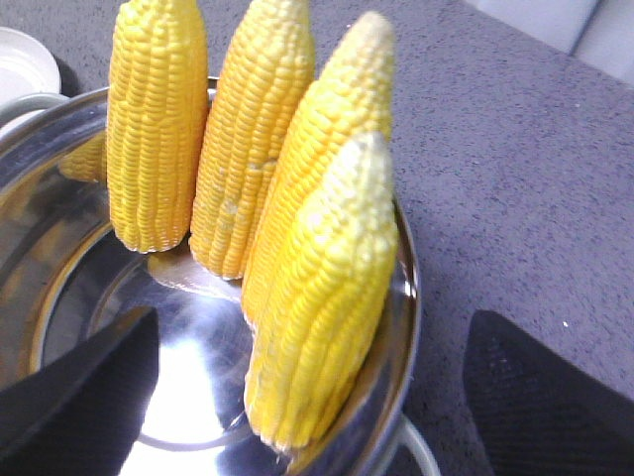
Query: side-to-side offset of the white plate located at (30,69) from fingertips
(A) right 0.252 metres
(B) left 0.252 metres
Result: (B) left 0.252 metres
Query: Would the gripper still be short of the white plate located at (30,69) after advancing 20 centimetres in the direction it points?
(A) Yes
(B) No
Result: (A) Yes
